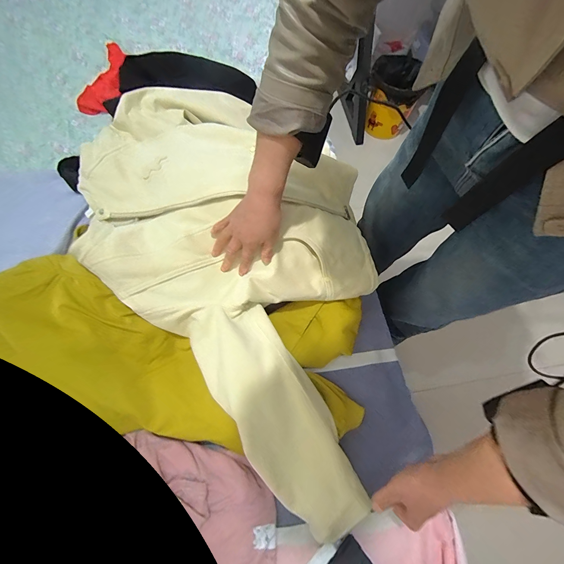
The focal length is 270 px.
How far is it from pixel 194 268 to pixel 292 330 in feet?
0.70

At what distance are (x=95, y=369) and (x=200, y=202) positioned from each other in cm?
31.1

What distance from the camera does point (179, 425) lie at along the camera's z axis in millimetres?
427

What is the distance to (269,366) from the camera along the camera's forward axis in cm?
42.5

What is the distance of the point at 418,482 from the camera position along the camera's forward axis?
31.6 centimetres

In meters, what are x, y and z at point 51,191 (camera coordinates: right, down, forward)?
(-0.476, -0.187, 0.569)

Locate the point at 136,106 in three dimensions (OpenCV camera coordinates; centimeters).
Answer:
(-29.0, -35.0, 54.7)

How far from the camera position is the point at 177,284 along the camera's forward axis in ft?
1.47

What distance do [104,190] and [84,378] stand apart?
0.32 meters

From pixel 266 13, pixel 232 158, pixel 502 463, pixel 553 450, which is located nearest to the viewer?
pixel 553 450

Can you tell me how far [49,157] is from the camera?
66.2 cm

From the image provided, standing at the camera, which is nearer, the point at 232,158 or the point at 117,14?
the point at 232,158

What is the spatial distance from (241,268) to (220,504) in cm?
37.1

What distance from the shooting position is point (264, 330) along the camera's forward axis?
1.483 ft

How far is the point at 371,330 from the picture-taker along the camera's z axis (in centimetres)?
57.8

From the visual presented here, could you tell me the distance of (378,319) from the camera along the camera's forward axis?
23.45 inches

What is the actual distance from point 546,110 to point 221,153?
45.1cm

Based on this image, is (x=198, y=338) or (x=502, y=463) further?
(x=198, y=338)

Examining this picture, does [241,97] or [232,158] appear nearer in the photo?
[232,158]

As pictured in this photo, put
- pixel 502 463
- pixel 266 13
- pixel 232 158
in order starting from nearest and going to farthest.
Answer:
pixel 502 463, pixel 232 158, pixel 266 13

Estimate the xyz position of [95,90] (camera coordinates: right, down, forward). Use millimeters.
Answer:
(-506, -520, 746)

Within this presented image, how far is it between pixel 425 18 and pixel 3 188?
180.3cm

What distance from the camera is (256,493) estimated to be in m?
0.44
